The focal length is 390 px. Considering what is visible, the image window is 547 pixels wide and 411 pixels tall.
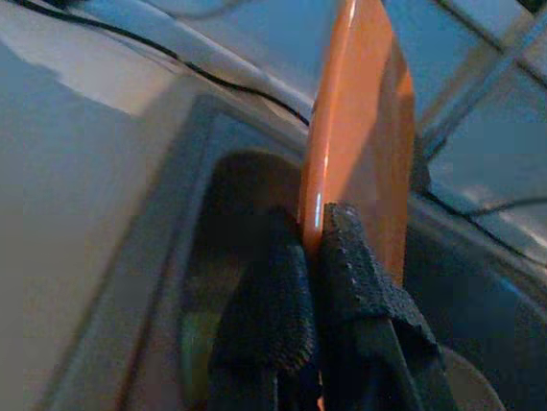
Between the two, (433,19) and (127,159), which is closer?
(127,159)

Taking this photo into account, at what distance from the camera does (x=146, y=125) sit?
11.01 inches

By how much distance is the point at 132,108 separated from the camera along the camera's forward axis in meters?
0.29

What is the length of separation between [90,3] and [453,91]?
1.270 feet

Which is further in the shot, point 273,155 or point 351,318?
point 273,155

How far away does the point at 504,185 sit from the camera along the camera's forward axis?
517 mm

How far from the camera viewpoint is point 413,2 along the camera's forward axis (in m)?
0.39

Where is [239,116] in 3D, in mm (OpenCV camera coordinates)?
(-33, -86, 374)

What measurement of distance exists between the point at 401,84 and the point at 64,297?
0.18 m

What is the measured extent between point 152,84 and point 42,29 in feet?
0.29

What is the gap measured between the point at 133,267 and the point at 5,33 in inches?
8.37

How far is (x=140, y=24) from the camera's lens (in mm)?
379

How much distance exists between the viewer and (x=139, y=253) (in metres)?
0.19

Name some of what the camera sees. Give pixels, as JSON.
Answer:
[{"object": "plate", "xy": [357, 123]}]

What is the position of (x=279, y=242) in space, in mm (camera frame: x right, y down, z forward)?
(1, 7, 77)

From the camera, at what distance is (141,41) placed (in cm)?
37.0

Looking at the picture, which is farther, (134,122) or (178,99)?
(178,99)

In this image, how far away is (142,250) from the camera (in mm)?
188
